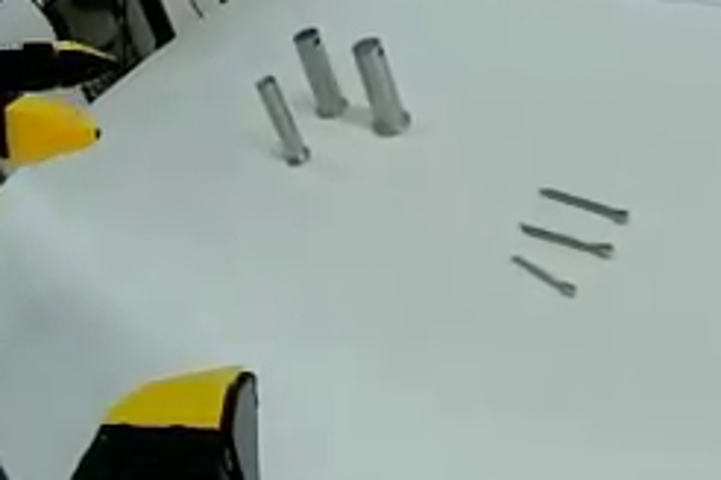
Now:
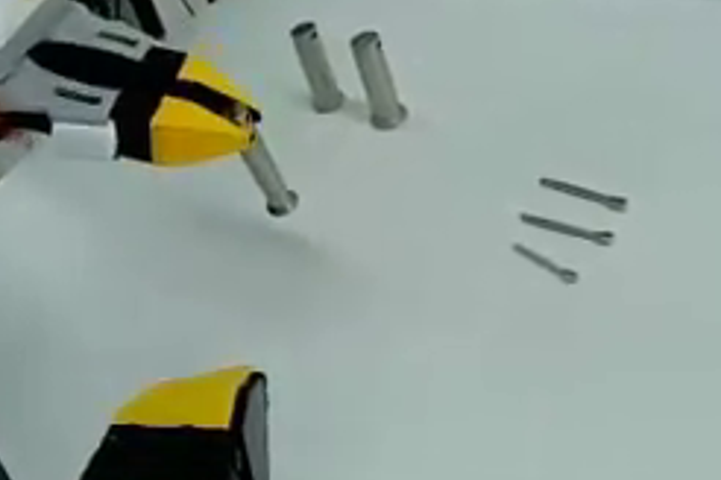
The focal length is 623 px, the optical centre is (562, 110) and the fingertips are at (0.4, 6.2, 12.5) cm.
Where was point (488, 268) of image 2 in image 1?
[488, 278]
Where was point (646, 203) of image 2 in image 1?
[648, 214]
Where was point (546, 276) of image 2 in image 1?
[545, 288]
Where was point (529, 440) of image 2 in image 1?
[523, 454]
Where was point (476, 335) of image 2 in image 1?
[473, 346]
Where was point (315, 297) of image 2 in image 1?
[316, 301]
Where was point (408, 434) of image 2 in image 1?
[403, 444]
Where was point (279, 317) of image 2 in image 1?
[279, 323]
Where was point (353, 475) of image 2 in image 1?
out of view
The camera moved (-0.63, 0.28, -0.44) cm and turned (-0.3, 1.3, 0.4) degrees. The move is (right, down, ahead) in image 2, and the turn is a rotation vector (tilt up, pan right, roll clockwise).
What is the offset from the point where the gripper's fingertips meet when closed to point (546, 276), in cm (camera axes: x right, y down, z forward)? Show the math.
Same point in image 1: (545, 288)
Lens distortion: small
Without the rotation = (545, 288) rotated by (0.3, -1.3, -0.4) degrees = (532, 285)
Shift in x = 532 - 546 = -14 px
Pixels from centre = 532 - 562 = -30 px
Depth = (focal length · move right - pixels from centre · move ahead) / shift = (623 · (-0.63) - (-30) · (-0.44)) / (-14) = (-392.49 - 13.2) / (-14) = -405.69 / (-14) = 29.0 cm
Right of the camera ≈ -0.7 cm
Down from the camera ≈ 7.9 cm
From the fingertips = (right, down, depth) - fingertips = (-0.7, 7.9, 29.0) - (0.4, 6.2, 12.5) = (-1.1, 1.7, 16.5) cm
Between the fingers? no
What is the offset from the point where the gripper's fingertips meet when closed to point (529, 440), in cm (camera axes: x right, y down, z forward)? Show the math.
Same point in image 1: (523, 454)
Lens distortion: significant, but it mostly cancels in the depth
Without the rotation = (523, 454) rotated by (0.3, -1.3, -0.4) degrees = (511, 451)
Shift in x = 511 - 529 = -18 px
Pixels from centre = 511 - 562 = -51 px
Depth = (focal length · move right - pixels from centre · move ahead) / shift = (623 · (-0.63) - (-51) · (-0.44)) / (-18) = (-392.49 - 22.44) / (-18) = -414.93 / (-18) = 23.1 cm
Right of the camera ≈ -1.4 cm
Down from the camera ≈ 13.7 cm
From the fingertips = (right, down, depth) - fingertips = (-1.4, 13.7, 23.1) - (0.4, 6.2, 12.5) = (-1.8, 7.5, 10.6) cm
Between the fingers? no
